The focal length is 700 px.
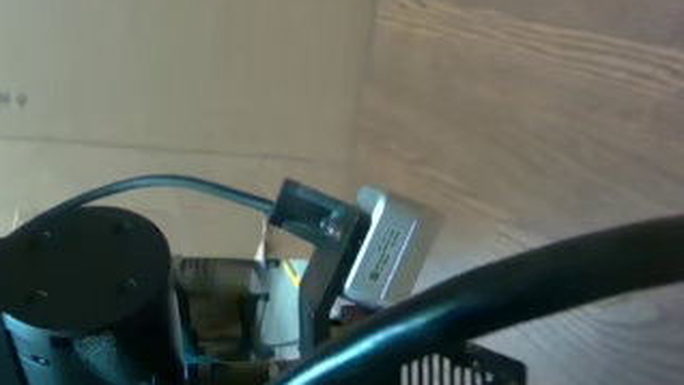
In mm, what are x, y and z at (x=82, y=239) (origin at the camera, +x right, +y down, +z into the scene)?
(-84, 15, 217)

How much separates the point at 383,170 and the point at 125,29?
0.35m

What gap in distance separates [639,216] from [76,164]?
0.63m

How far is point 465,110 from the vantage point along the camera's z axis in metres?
0.70

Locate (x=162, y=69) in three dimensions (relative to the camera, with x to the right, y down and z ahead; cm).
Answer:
(-22.5, -15.3, 84.7)

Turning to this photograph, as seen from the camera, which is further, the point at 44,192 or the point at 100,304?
the point at 44,192

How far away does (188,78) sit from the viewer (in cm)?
86.4

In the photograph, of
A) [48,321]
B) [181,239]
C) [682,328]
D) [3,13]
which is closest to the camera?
[48,321]

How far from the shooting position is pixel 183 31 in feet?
2.77

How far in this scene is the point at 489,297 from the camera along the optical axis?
0.07 metres

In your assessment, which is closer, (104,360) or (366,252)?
(104,360)

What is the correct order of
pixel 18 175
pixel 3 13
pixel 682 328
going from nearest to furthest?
1. pixel 682 328
2. pixel 3 13
3. pixel 18 175

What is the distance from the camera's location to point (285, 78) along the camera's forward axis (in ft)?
3.00

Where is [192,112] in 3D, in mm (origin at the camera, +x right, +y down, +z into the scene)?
(-193, -102, 879)

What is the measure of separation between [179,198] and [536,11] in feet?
1.67

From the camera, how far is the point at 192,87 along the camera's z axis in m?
0.87

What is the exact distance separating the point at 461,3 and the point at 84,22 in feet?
1.40

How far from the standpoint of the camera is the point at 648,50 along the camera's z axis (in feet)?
1.66

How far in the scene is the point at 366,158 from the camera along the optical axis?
890 millimetres

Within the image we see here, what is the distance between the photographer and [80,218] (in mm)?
224

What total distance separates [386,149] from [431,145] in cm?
10.0

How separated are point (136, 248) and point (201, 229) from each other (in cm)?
74.1

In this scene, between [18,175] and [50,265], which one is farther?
[18,175]
